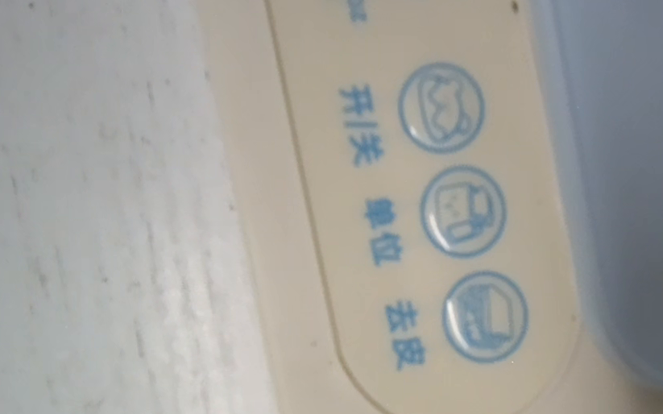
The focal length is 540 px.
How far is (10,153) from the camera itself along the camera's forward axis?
4.49 inches

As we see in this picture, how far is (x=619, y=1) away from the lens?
68 mm

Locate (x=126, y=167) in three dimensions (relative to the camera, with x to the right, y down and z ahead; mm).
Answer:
(-33, -5, 109)

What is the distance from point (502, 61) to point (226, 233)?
55mm

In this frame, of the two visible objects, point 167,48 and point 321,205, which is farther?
point 167,48

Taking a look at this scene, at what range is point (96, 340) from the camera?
0.346 feet

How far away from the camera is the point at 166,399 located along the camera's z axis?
0.333ft

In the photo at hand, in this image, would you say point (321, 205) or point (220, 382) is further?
point (220, 382)

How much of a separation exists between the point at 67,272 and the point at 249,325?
0.032m

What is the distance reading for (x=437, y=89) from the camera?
0.078 metres

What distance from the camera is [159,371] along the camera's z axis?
4.03 inches

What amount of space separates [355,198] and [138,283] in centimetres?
4.7

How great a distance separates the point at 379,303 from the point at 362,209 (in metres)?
0.012

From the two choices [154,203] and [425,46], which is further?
[154,203]

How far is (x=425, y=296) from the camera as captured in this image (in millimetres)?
74

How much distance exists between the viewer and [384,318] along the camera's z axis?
0.075m

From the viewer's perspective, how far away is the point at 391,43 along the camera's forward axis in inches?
3.20

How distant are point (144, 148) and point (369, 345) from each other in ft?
0.183

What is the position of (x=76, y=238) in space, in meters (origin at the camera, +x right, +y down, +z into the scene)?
(-0.041, 0.006, 0.109)

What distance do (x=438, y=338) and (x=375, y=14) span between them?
0.043m

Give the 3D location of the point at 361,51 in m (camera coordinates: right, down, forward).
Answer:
(0.005, -0.020, 0.082)
